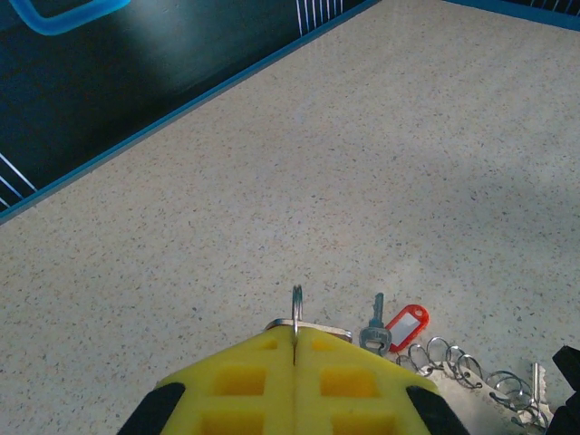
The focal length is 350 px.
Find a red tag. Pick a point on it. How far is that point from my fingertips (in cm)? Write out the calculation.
Where the fingertips would meet: pixel (294, 346), depth: about 9.3 cm
Red tag: pixel (411, 321), depth: about 29.1 cm
Ahead = object depth - fingertip depth = 29.1 - 9.3 = 19.8 cm
Right of the fingertips: about 10.0 cm
Down from the fingertips: about 5.2 cm
Total distance = sqrt(ahead^2 + right^2 + down^2) = sqrt(19.8^2 + 10.0^2 + 5.2^2) = 22.8 cm
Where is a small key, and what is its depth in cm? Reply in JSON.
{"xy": [373, 339], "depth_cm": 28.6}
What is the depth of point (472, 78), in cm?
48.8
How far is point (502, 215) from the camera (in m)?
0.34
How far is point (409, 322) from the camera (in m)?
0.29
